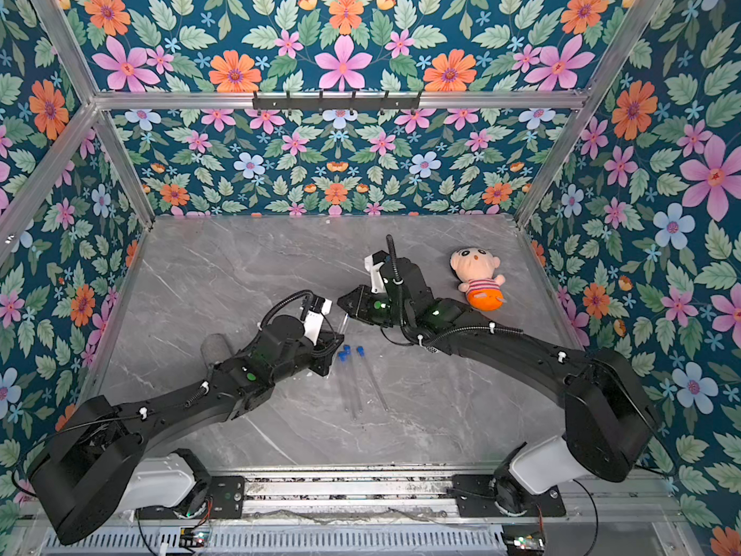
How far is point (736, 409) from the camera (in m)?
0.644
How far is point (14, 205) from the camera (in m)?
0.711
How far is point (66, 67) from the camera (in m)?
0.873
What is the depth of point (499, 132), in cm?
104.0
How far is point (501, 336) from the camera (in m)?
0.550
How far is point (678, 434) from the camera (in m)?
0.748
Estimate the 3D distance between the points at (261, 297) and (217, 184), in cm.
37.8
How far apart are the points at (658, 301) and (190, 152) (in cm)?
114.3
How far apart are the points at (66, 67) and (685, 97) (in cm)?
125.5
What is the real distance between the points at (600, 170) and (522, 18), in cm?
40.0
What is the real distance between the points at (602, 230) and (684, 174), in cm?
22.1
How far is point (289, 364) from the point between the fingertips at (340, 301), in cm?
20.9
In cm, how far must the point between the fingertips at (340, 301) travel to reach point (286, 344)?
24.2
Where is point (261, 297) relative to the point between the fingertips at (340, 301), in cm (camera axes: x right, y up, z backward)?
-19.8, -1.3, -20.4
